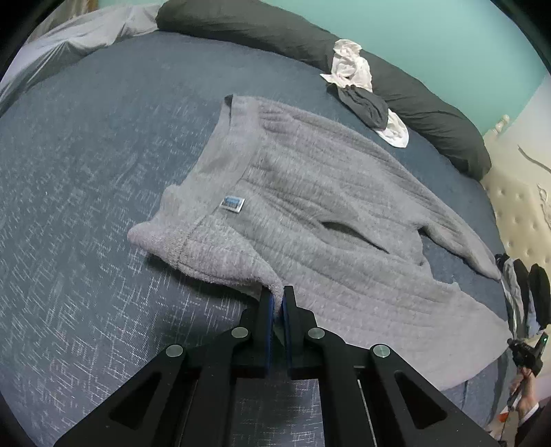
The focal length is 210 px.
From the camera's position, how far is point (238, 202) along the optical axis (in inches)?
7.36

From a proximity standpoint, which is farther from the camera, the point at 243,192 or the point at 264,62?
the point at 264,62

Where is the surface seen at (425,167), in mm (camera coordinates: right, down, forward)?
(489, -222, 545)

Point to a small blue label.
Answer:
(232, 204)

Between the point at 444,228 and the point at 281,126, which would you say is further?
the point at 444,228

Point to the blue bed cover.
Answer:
[86,165]

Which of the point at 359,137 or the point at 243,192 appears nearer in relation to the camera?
the point at 243,192

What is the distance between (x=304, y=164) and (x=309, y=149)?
50 mm

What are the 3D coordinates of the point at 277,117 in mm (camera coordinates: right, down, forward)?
(1, -164, 265)

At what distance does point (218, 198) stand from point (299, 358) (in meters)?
0.159

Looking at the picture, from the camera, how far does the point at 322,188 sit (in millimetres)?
211

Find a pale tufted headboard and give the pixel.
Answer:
[517,206]

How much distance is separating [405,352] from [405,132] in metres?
0.740

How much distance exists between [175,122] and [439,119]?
41.22 inches

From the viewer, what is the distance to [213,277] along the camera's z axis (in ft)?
0.424

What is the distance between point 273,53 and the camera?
553mm

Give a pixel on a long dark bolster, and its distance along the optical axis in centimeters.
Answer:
(396, 86), 61.7 centimeters

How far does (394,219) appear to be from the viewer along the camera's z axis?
27.0 cm

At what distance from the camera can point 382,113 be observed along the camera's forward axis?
1.623 feet

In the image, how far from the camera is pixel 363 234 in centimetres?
23.0

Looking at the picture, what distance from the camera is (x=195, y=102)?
0.276 metres
